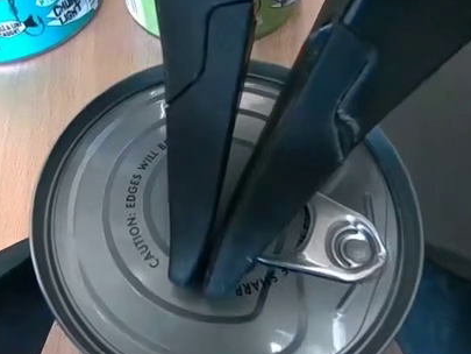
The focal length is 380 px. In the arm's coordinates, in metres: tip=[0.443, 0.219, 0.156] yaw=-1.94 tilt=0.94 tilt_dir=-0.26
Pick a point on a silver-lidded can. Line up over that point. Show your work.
Silver-lidded can: at (99, 195)
Spot straight below the gripper: (217, 239)
Gap right in the picture ≈ -0.028 m
Gap up in the picture ≈ 0.004 m
Picture right, in the arm's axes = (cos(yaw), sin(yaw)) = (cos(-1.94), sin(-1.94)) = (-0.361, -0.933)
Picture up, in the arm's axes = (-sin(yaw), cos(yaw)) = (0.933, -0.361)
Move = gap right · picture right + gap up · picture up = -0.028 · (-0.361, -0.933) + 0.004 · (0.933, -0.361) = (0.014, 0.025) m
Target = tip + move = (0.443, 0.219) + (0.014, 0.025) = (0.457, 0.244) m
Distance to move = √(0.014² + 0.025²) = 0.029 m
Lined up before the move (within 0.02 m)? 0.029 ≥ 0.02, so no
